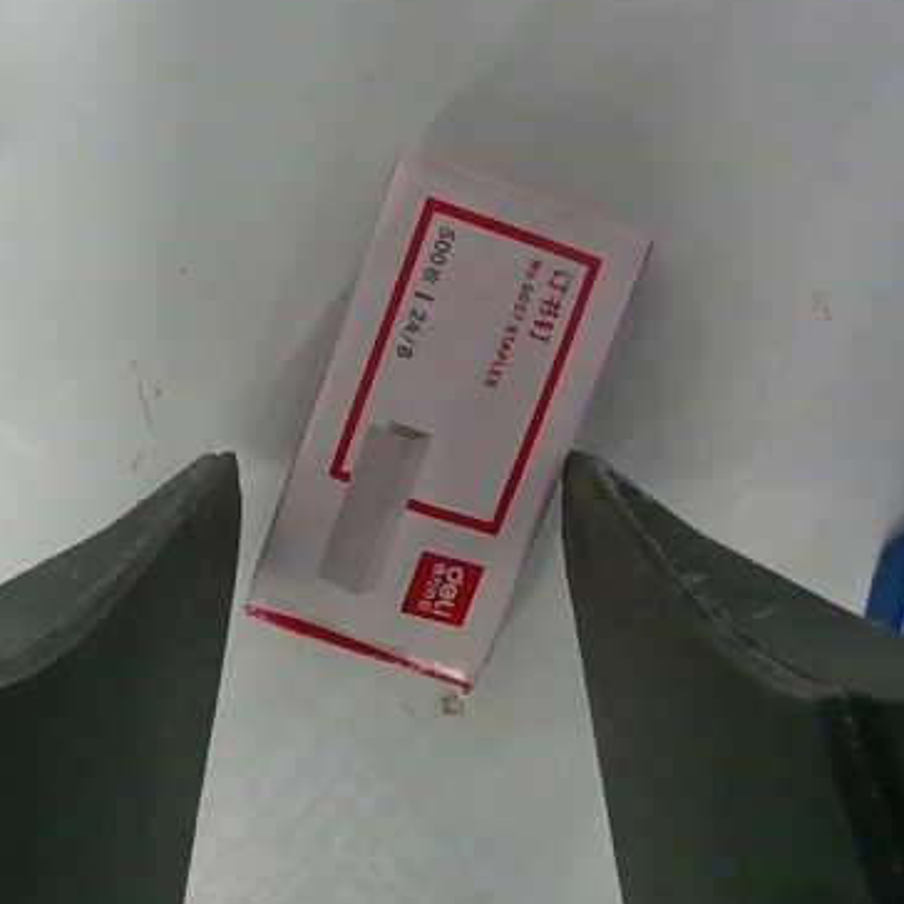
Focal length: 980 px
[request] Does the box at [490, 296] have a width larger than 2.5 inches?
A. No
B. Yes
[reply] A
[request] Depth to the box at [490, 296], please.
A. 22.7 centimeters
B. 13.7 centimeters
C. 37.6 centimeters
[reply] B
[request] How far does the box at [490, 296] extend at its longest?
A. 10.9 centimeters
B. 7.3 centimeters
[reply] B
